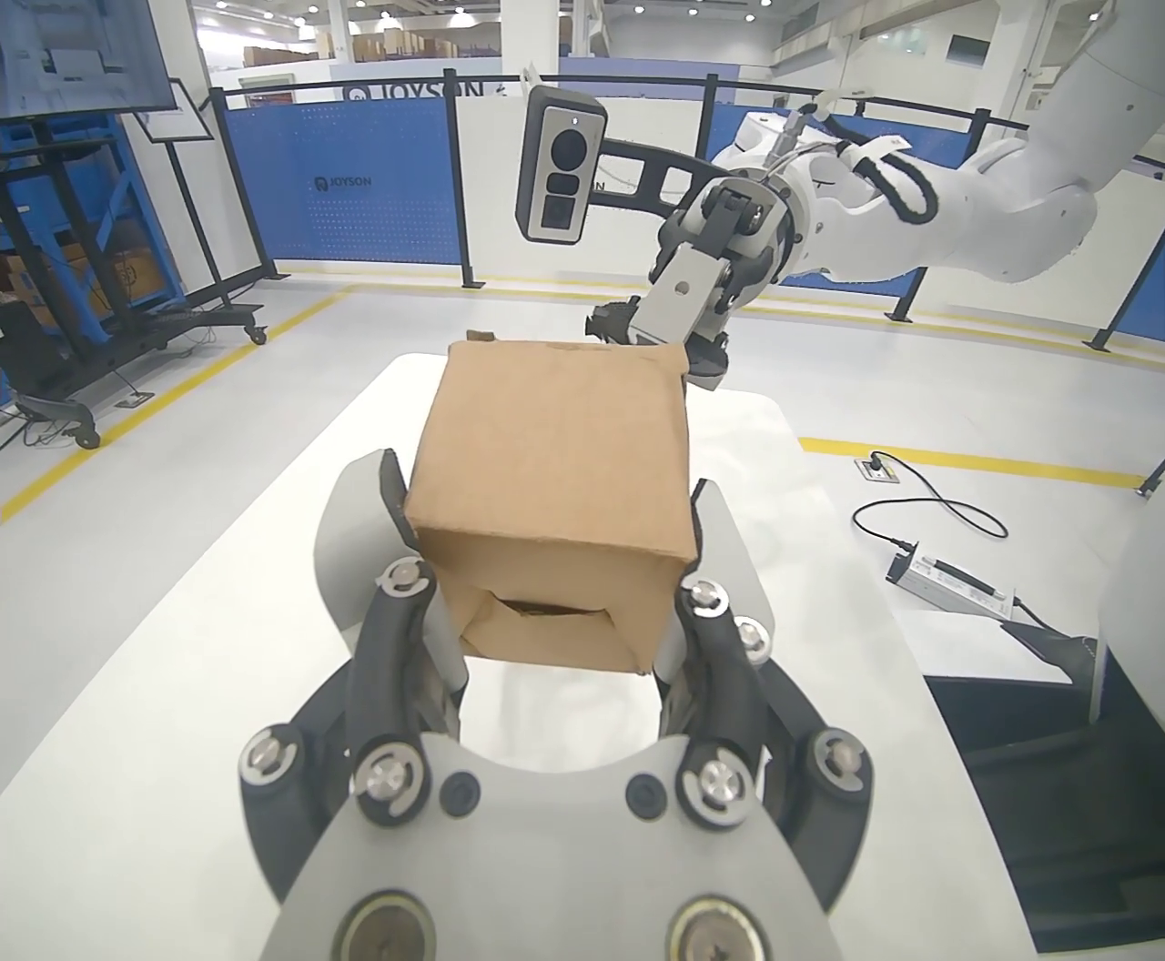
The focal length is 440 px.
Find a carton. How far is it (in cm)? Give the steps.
Pixel: (555, 474)
Endpoints: (407, 499), (690, 510)
Span in the image = sqrt((690 - 407)^2 + (510 - 499)^2) = 283 px
Real span ≈ 6.5 cm
Depth = focal length * real span / span in the image = 440 * 6.5 / 283 = 10.1 cm
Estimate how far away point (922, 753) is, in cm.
27.2
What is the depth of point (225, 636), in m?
0.310
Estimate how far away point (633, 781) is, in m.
0.060
